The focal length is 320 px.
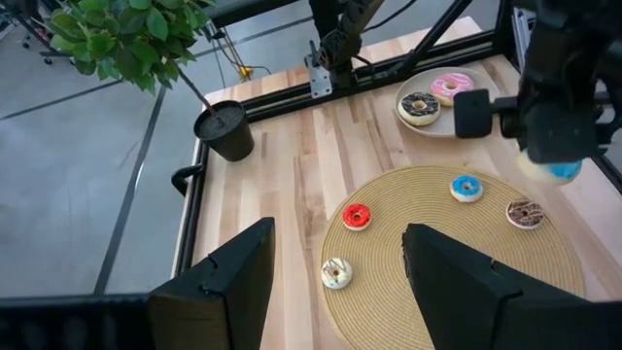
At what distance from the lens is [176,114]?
2.522 metres

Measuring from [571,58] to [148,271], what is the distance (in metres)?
1.896

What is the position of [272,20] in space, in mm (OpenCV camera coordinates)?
(-402, -1540, 3073)

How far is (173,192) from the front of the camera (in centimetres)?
199.7

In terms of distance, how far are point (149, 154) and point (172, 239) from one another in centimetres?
86.3

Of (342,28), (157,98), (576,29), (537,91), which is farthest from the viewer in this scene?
(157,98)

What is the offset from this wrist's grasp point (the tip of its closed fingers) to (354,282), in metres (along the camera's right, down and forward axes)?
(0.054, 0.146, 0.387)

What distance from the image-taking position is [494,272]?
0.069 metres

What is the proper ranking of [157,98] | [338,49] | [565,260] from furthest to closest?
[157,98] > [338,49] > [565,260]

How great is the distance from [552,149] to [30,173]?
343.5cm

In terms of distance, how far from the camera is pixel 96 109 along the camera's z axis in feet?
9.618

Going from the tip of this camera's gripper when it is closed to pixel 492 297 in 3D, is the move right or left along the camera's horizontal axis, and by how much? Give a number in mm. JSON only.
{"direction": "right", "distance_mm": 25}

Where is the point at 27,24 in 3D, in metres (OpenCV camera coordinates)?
(-3.259, -1.746, 3.563)

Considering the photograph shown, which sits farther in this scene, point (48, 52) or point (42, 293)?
point (48, 52)

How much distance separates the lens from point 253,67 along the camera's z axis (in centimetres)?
256.3

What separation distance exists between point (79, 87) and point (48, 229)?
189.5 centimetres

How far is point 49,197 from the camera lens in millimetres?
2320

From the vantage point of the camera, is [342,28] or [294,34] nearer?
[342,28]

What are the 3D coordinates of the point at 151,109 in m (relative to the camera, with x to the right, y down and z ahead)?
(-1.389, -0.587, 2.676)

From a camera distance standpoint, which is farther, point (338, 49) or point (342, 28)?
point (338, 49)

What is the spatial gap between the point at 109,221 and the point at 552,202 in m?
2.274

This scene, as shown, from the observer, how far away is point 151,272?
1669mm

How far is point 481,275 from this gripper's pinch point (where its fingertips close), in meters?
0.050

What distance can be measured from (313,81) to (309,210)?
35.8 cm

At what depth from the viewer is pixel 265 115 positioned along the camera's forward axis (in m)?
0.793

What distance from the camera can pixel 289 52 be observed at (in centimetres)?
265.2

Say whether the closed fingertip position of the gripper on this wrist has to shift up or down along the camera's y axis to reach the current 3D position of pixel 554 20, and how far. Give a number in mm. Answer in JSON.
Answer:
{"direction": "up", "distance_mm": 148}
